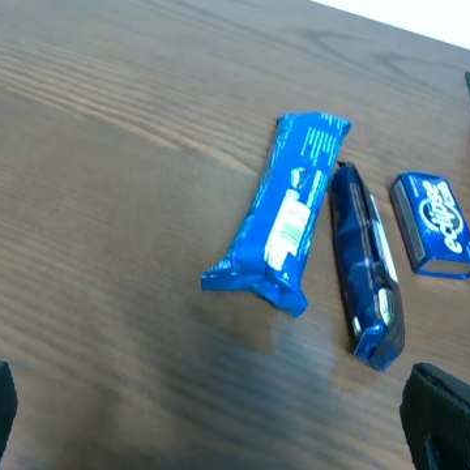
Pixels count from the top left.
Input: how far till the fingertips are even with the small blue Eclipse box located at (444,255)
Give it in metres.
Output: Measured along the approach axis, the fingertips are short of the small blue Eclipse box located at (444,255) by 0.162 metres.
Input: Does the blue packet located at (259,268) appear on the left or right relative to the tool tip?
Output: In this image, the blue packet located at (259,268) sits on the gripper's right.
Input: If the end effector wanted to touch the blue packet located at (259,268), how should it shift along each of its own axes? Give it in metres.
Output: The hand-frame displacement from the fingertips to the blue packet located at (259,268) is 0.028 metres right, 0.039 metres down and 0.117 metres forward.
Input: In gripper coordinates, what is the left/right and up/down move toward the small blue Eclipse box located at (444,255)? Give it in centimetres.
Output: The sideways and vertical offset from the gripper's axis to the small blue Eclipse box located at (444,255) is 15.1 centimetres right and 5.6 centimetres down.
